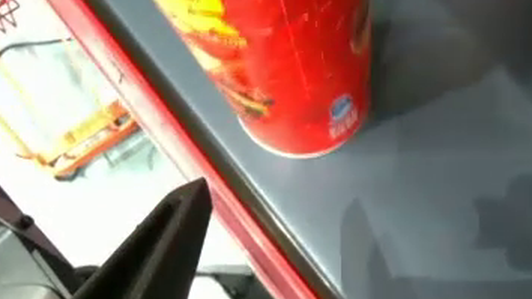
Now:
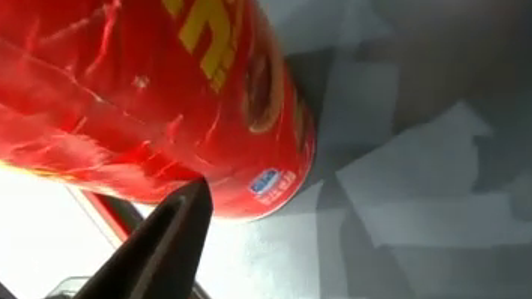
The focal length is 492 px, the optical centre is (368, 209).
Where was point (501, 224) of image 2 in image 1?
[520, 167]
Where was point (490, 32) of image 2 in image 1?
[513, 13]
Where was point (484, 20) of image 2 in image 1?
[508, 3]
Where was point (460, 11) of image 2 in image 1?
out of view
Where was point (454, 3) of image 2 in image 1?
out of view
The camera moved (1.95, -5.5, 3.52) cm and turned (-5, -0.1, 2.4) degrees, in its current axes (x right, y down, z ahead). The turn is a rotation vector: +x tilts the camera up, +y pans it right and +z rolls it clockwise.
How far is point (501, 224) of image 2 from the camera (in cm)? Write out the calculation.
Match in image 1: (520, 167)
Lens distortion: small
With the camera's turn undone = (520, 167) rotated by (5, 0.1, -2.4) degrees = (520, 117)
Shift in y = 117 - 224 = -107 px
Pixels from centre = 117 - 209 = -92 px
Depth = (focal length * move down - pixels from centre * move ahead) / shift = (492 * (-5.5) - (-92) * 3.52) / (-107) = (-2706 - (-323.84)) / (-107) = -2382.16 / (-107) = 22.3 cm
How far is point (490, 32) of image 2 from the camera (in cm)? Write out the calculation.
Match in image 1: (513, 13)
Lens distortion: small
With the camera's turn undone = (513, 13) rotated by (5, 0.1, -2.4) degrees = (510, -45)
Shift in y = -45 - 32 = -77 px
Pixels from centre = -45 - 209 = -254 px
Depth = (focal length * move down - pixels from centre * move ahead) / shift = (492 * (-5.5) - (-254) * 3.52) / (-77) = (-2706 - (-894.08)) / (-77) = -1811.92 / (-77) = 23.5 cm
